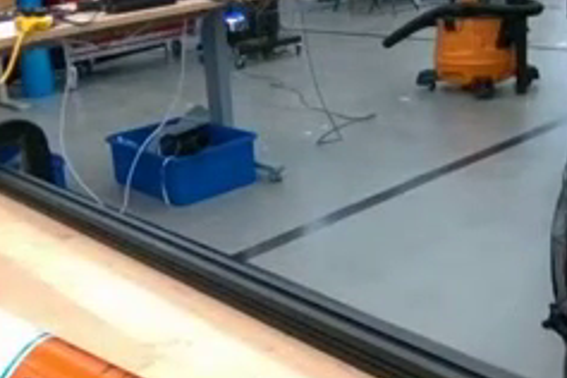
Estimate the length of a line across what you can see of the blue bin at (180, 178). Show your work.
Physical span ≈ 55.4 cm
Opposite edges: (113, 165), (254, 165)
Span in the image = 254 - 113 = 141 px
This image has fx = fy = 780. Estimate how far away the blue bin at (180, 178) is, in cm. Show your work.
Depth = focal length · physical span / span in the image = 780 · 55.4 / 141 = 306.5 cm
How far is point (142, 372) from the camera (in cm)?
42.8
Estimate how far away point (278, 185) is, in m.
3.001
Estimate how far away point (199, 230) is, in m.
2.654
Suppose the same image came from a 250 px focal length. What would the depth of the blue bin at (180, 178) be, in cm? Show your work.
Depth = focal length · physical span / span in the image = 250 · 55.4 / 141 = 98.2 cm
